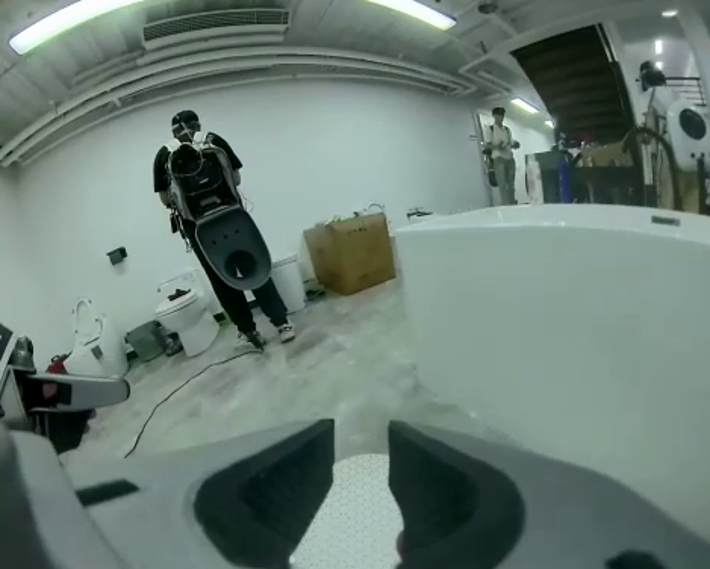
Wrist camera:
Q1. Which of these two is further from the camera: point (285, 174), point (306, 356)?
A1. Point (285, 174).

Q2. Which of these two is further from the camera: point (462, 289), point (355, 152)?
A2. Point (355, 152).

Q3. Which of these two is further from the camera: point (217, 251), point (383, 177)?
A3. Point (383, 177).

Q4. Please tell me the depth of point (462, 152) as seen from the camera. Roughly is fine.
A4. 3.6 meters.

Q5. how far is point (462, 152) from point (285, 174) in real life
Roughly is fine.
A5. 3.1 meters.

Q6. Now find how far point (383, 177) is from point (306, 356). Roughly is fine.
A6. 2.6 meters.

